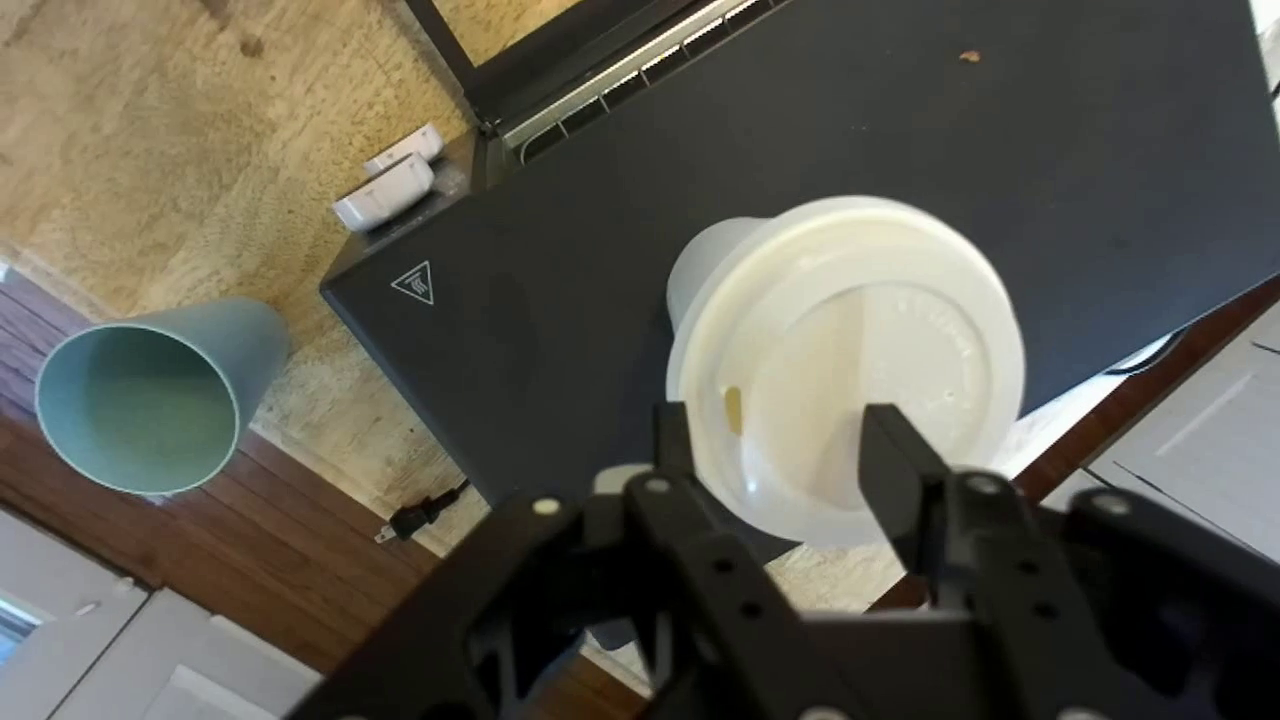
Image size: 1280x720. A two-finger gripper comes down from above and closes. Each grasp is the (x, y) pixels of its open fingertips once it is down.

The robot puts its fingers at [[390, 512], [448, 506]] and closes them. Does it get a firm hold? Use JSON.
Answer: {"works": false, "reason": "too_narrow"}

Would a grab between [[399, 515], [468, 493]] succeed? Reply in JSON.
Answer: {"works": false, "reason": "finger_hits_object"}

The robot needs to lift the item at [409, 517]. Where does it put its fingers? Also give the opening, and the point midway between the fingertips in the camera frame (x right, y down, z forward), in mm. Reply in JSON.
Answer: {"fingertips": [[404, 487], [433, 531]], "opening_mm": 40, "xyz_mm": [-160, 103, 521]}

